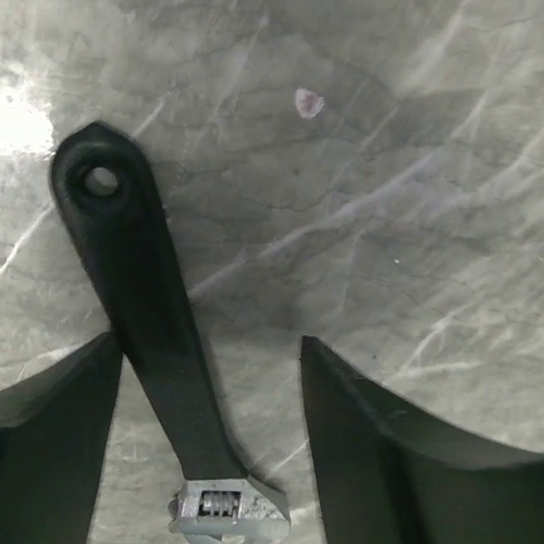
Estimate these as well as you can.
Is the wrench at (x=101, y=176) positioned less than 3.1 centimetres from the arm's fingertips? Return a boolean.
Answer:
false
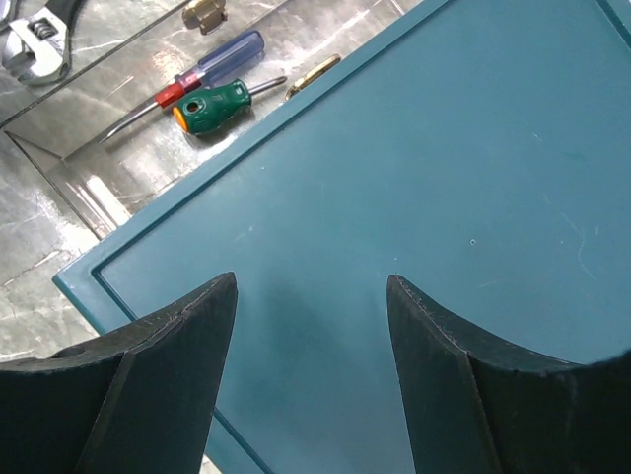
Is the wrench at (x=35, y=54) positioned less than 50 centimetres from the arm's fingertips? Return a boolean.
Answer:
true
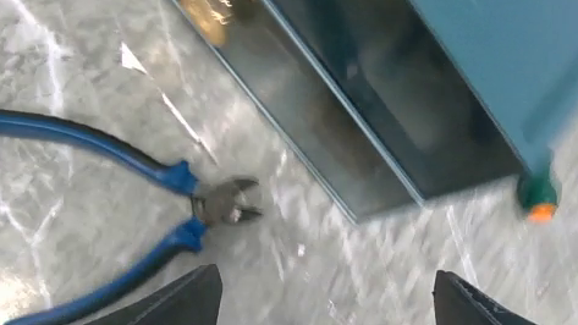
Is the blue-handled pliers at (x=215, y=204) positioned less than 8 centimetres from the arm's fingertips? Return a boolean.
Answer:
false
